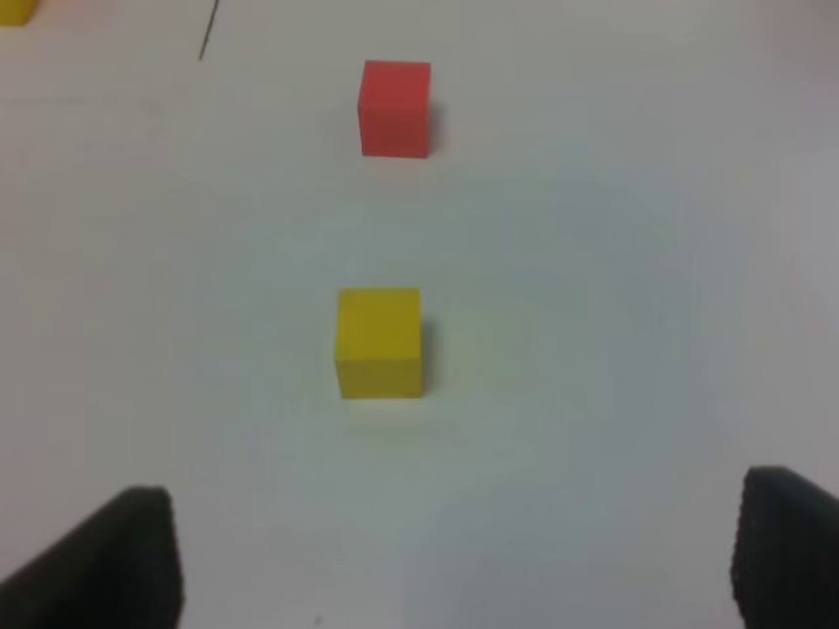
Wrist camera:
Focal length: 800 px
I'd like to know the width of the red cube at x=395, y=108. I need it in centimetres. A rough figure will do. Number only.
4
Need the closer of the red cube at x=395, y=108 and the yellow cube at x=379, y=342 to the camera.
yellow cube
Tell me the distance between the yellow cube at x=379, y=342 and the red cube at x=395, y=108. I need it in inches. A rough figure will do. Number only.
6
